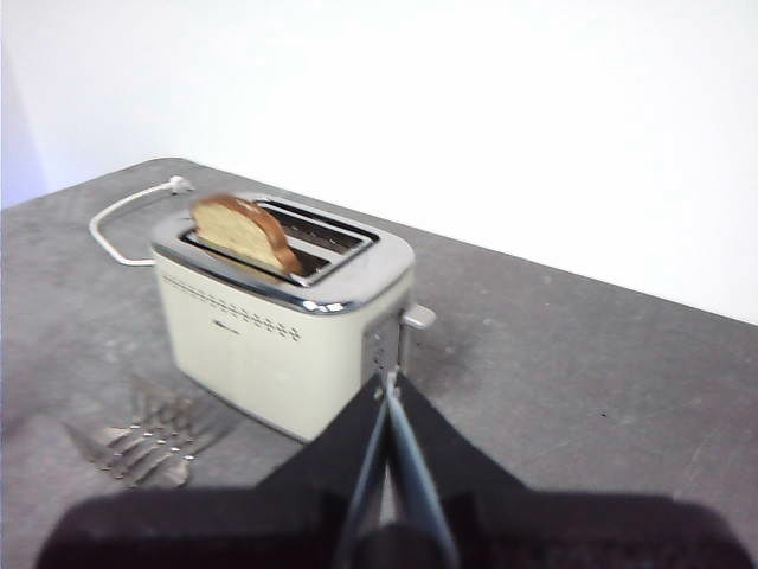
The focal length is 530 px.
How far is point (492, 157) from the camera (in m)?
0.817
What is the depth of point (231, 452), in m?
0.516
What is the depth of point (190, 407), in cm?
56.4
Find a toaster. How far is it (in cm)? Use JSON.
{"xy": [286, 344], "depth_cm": 45.2}
